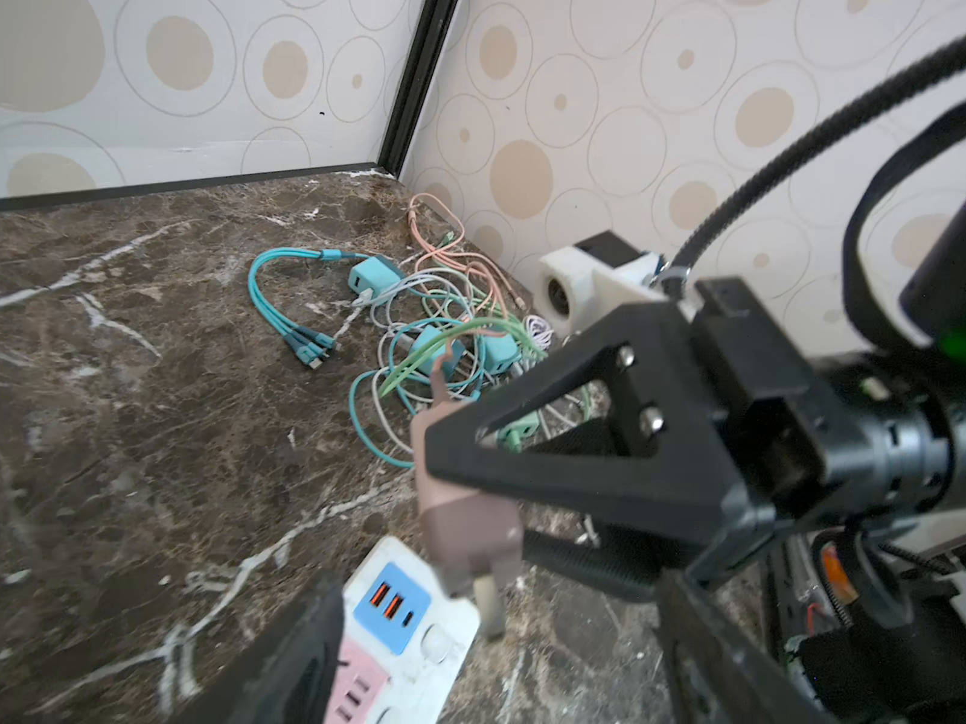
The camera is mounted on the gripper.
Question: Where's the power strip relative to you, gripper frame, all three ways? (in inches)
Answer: 2.0 to the left, then 5.5 down, then 3.0 forward

